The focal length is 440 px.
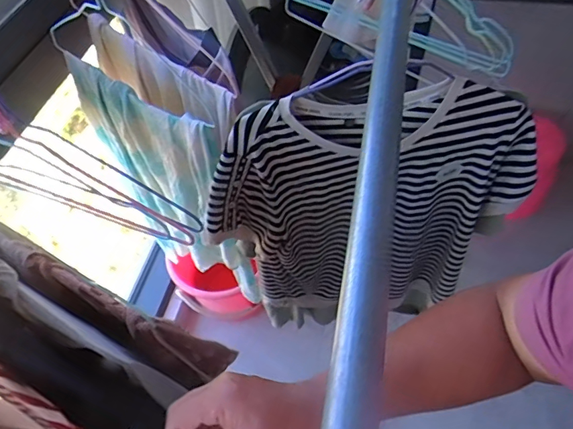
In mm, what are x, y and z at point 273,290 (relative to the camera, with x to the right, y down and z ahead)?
(-28, 162, 938)

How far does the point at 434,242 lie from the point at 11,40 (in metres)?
0.839

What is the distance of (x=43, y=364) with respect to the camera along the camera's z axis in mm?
409

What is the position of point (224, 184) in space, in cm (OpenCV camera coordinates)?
(-9.0, -4.3, 64.0)

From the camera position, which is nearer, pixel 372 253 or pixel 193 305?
pixel 372 253

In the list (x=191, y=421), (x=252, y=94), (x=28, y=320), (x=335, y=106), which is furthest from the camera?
(x=252, y=94)

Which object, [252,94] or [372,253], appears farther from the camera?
[252,94]

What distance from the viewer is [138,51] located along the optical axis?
0.786 meters

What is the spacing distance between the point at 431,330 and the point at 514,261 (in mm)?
1912

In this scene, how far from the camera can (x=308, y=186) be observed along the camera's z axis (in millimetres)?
660

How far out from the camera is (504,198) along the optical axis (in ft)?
2.176

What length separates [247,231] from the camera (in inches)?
29.33

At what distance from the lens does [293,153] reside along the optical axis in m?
0.604

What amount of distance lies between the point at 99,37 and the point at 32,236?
596 mm

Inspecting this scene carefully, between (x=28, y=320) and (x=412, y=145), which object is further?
(x=412, y=145)

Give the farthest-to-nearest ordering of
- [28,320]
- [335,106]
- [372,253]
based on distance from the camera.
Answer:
1. [335,106]
2. [28,320]
3. [372,253]

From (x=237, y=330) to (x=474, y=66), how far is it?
108.1 cm

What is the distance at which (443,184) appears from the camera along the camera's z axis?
2.146ft

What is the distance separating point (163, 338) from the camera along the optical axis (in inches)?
19.78

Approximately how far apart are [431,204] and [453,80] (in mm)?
210

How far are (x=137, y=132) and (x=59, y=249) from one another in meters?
0.569

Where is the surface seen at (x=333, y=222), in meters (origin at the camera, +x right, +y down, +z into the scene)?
(0.080, 0.014, 0.750)

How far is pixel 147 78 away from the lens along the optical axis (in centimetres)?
83.2
